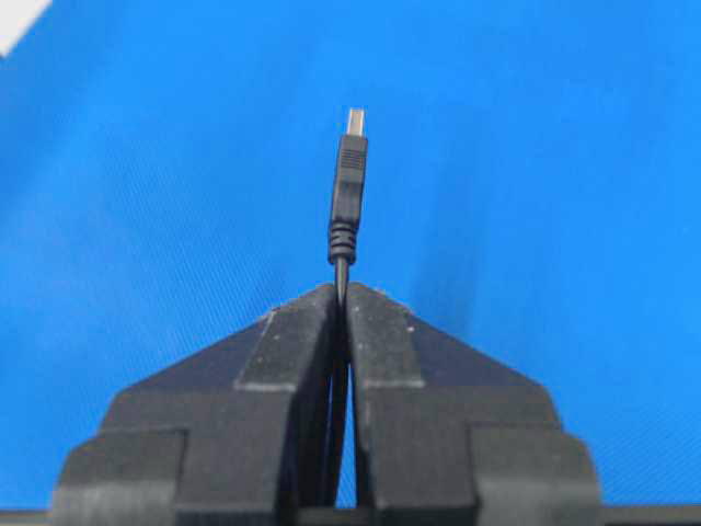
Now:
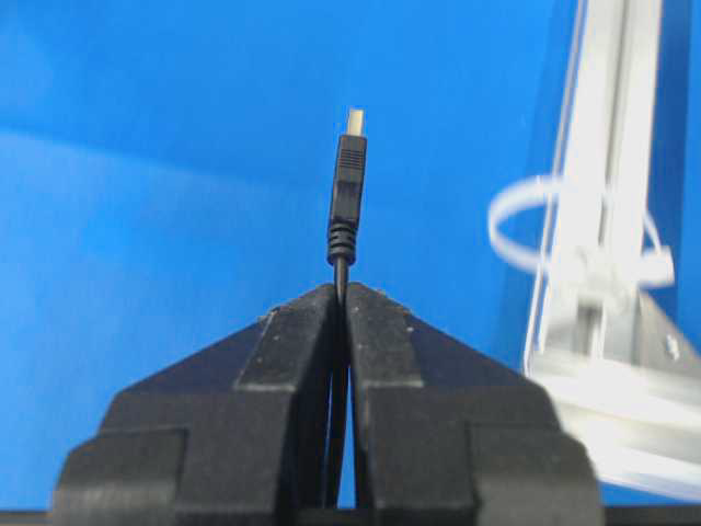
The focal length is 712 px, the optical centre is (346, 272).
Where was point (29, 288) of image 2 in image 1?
out of view
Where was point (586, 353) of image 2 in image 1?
out of view
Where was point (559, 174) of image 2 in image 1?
out of view
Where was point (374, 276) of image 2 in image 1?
out of view
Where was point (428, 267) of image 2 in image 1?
out of view
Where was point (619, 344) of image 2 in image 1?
out of view
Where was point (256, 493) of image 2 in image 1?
on the gripper
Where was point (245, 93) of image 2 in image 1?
out of view
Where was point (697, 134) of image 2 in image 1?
out of view
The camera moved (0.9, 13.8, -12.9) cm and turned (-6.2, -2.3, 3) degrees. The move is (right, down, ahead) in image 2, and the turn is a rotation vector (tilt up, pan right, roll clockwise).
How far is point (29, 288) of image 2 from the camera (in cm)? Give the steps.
In image 1: out of view, so can't triangulate
Depth ≈ 26.4 cm
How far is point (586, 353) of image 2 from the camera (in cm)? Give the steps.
In image 1: out of view, so can't triangulate
Depth ≈ 22.2 cm
